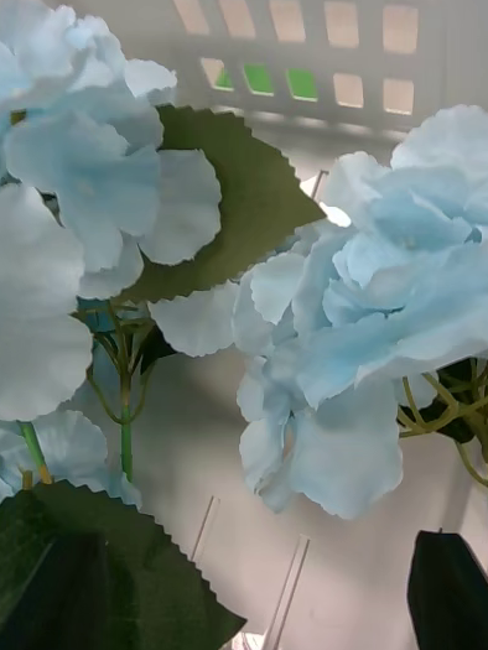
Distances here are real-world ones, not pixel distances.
Straight-line distance, the spot at [94, 415] to the spot at [271, 172]: 18 centimeters.
Between the spot at [271, 172] and the spot at [135, 5], the greater distance from the camera belongs to the spot at [135, 5].
Taking depth into account, the spot at [281, 537] and the spot at [171, 426] are 8 centimeters apart.
Between the spot at [25, 227] and the spot at [171, 426], the one that comes first in depth is the spot at [25, 227].
